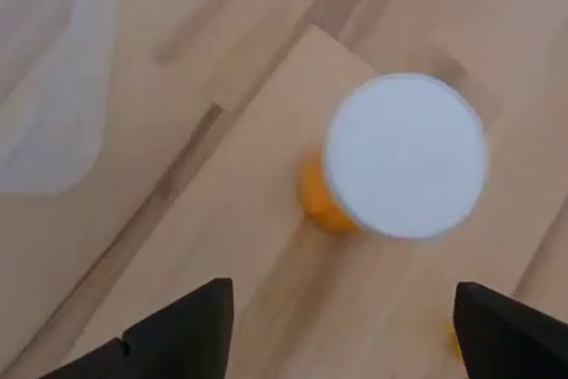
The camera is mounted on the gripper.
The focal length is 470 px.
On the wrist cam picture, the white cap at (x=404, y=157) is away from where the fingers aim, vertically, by 30 millimetres up.
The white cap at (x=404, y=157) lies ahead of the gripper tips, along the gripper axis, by 25 millimetres.
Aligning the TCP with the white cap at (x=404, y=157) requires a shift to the right.
